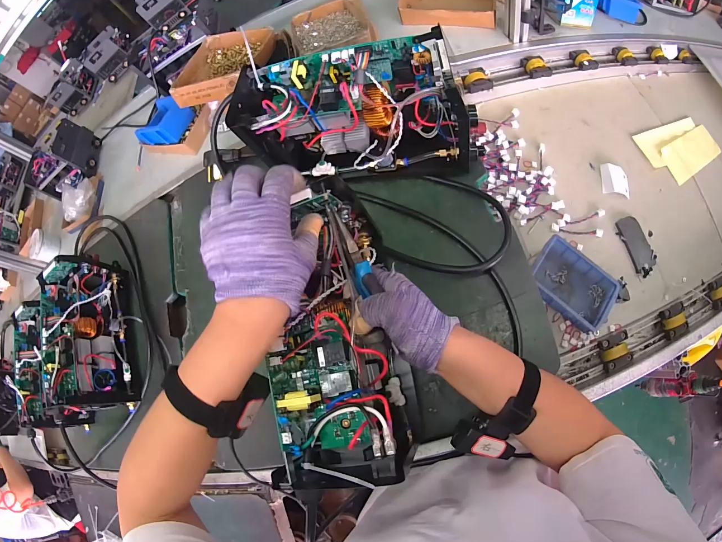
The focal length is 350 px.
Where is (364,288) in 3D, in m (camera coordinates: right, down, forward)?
(0.003, 0.017, 0.326)

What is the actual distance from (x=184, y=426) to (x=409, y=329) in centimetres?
20.6

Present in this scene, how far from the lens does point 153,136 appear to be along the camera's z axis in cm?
64.0

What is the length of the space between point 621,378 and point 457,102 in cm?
43.9

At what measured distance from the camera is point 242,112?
414 mm

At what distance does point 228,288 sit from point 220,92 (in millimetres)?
519

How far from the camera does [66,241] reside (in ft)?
2.819

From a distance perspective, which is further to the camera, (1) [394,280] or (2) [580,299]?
(2) [580,299]

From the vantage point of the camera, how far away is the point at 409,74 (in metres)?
0.415

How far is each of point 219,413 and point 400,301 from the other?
0.593ft

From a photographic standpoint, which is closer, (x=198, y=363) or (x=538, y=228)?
(x=198, y=363)

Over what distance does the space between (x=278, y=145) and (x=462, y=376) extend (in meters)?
0.404

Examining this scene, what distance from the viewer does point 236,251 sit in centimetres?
24.5

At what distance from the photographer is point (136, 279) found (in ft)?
2.091

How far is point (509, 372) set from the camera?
0.964 feet

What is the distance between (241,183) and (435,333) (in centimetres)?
20.4

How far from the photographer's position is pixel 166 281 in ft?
2.038

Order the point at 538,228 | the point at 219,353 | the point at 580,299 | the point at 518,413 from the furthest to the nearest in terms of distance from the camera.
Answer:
the point at 538,228, the point at 580,299, the point at 518,413, the point at 219,353

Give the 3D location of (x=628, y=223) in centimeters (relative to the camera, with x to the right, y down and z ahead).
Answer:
(51.1, -9.9, 50.5)

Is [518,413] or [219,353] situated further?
[518,413]

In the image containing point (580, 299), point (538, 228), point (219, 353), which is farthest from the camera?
point (538, 228)

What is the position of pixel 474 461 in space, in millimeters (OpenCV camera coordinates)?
(142, 227, 355)

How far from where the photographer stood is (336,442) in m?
0.311
